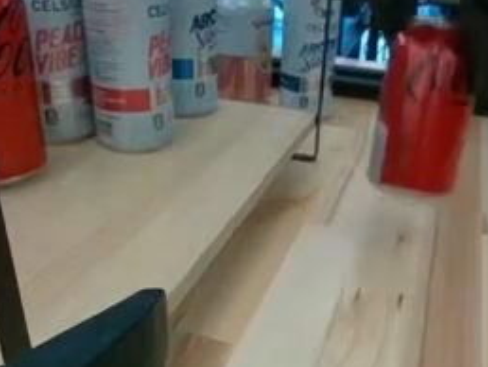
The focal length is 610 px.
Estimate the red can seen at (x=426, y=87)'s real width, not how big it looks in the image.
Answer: 6 centimeters
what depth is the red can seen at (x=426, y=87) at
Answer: 38 centimeters
